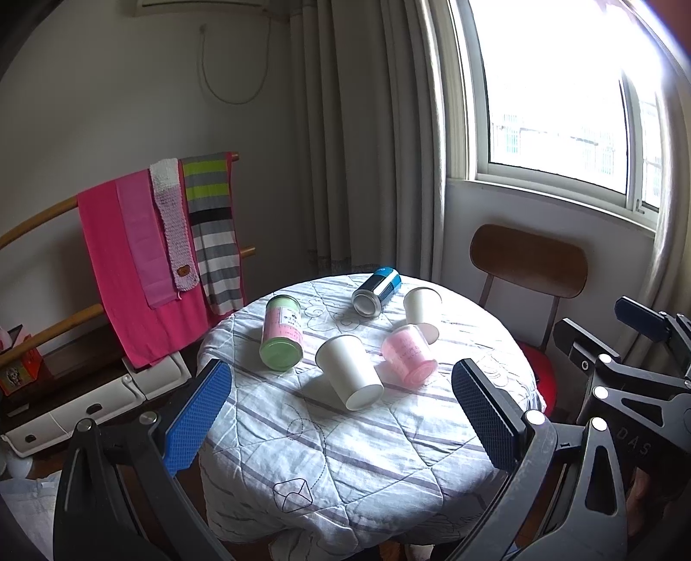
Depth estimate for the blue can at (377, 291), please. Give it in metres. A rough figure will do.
In this image, the depth of the blue can at (377, 291) is roughly 0.49 m.
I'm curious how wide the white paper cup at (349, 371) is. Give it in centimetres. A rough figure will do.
The width of the white paper cup at (349, 371) is 6 cm.
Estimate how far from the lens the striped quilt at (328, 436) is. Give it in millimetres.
The range from the camera to the striped quilt at (328, 436) is 276 mm.
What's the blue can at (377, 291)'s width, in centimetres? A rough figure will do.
The real width of the blue can at (377, 291) is roughly 6 cm.
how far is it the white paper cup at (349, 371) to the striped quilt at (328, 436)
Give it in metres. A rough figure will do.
Straight-line distance, the white paper cup at (349, 371) to the striped quilt at (328, 436): 0.08 m.
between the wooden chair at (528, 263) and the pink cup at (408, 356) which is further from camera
Between the wooden chair at (528, 263) and the pink cup at (408, 356), the object deeper in the scene is the wooden chair.
